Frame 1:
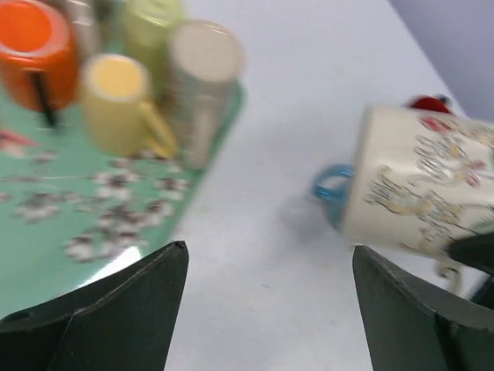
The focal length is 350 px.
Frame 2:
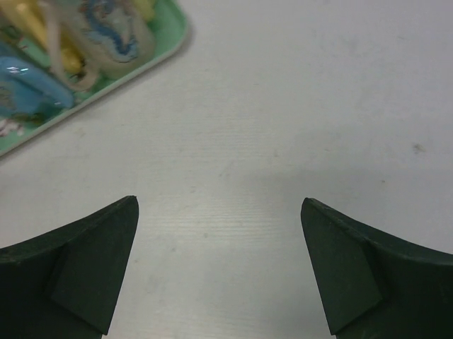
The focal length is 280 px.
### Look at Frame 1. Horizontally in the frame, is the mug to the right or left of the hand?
Left

